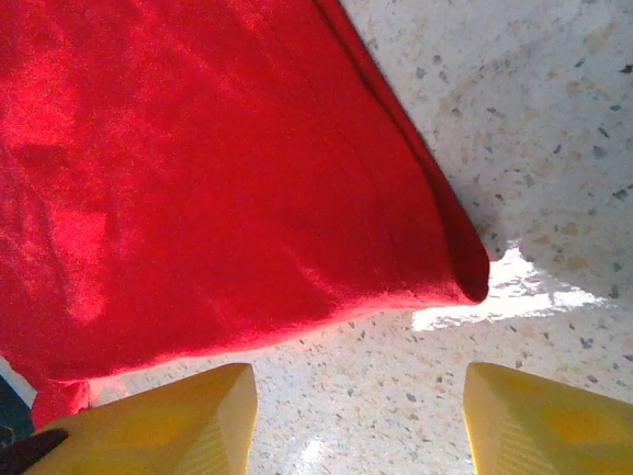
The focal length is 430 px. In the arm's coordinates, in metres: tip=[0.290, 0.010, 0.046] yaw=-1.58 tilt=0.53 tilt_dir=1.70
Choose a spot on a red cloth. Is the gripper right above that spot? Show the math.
Red cloth: at (221, 182)
Spot straight below the gripper: (413, 306)
Error right in the picture ~ -0.074 m
Error up in the picture ~ 0.017 m
Picture right, in the arm's axes = (cos(yaw), sin(yaw)) = (cos(-1.58), sin(-1.58)) = (-0.009, -1.000)
Picture up, in the arm's axes = (-sin(yaw), cos(yaw)) = (1.000, -0.009)
Move = error right * picture right + error up * picture up = -0.074 * (-0.009, -1.000) + 0.017 * (1.000, -0.009) = (0.018, 0.074) m
Target = tip + move = (0.290, 0.010) + (0.018, 0.074) = (0.308, 0.084) m
Length of the move = sqrt(0.018**2 + 0.074**2) = 0.076 m
Lined up (within 0.02 m)? 0.076 >= 0.02, so no
